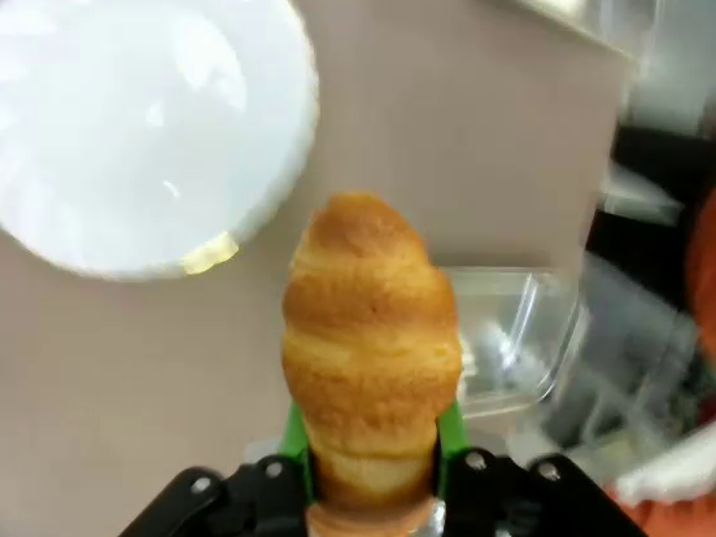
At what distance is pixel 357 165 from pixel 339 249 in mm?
220

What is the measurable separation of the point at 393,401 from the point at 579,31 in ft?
1.204

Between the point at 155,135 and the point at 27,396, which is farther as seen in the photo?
the point at 27,396

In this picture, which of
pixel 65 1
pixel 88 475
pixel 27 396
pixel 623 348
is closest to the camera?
pixel 65 1

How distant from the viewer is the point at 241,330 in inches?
13.23

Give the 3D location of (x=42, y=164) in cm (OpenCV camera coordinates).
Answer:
(-19.2, -6.5, 23.4)

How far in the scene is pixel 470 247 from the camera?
377 millimetres

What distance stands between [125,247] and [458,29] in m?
0.270

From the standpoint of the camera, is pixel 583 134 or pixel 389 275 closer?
pixel 389 275

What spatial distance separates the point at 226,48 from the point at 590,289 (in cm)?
190.4

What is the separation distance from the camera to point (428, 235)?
35.8 centimetres

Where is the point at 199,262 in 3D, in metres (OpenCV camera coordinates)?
(-0.107, -0.004, 0.304)

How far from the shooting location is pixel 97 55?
0.224 m

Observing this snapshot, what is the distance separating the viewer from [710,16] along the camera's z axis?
4.641 feet

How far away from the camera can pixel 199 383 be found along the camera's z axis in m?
0.341

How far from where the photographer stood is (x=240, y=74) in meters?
0.256

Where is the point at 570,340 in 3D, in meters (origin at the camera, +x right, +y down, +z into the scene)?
(0.193, 0.064, 0.392)

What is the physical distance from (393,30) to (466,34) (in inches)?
2.27

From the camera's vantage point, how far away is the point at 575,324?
0.384 metres

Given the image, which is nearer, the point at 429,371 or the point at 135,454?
the point at 429,371

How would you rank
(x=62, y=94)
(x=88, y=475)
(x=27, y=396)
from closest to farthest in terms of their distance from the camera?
(x=62, y=94), (x=27, y=396), (x=88, y=475)

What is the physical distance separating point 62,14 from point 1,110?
0.067 metres

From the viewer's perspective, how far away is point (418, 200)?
13.51 inches
